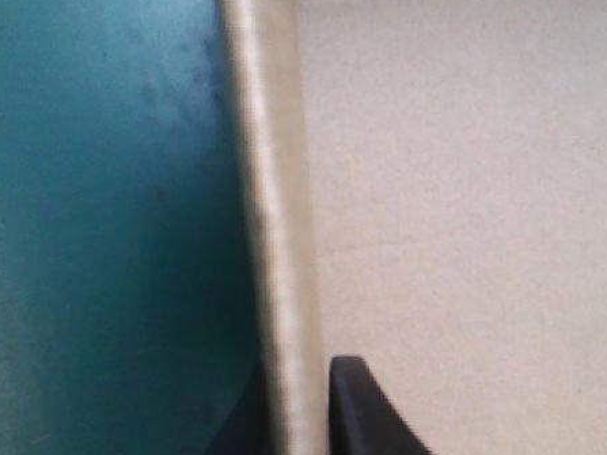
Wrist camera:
Quick one: depth of the spot at column 393, row 299? Roughly is fine. Reply in plain English. Answer: Around 0.17 m.
Can you tell how far the spot at column 37, row 64 is from the camera? Roughly is fine. Reply in plain English. Answer: The spot at column 37, row 64 sits about 0.15 m away.
Quick one: depth of the spot at column 466, row 98? Roughly is fine. Reply in plain English. Answer: It's 0.16 m away.
What's the range from the camera to the spot at column 399, row 16? Roughly is fine. Reply in plain English. Answer: It's 0.16 m away.
For this image, determine the depth of the spot at column 556, row 359. Roughly is fine. Reply in plain English. Answer: Its depth is about 0.18 m.
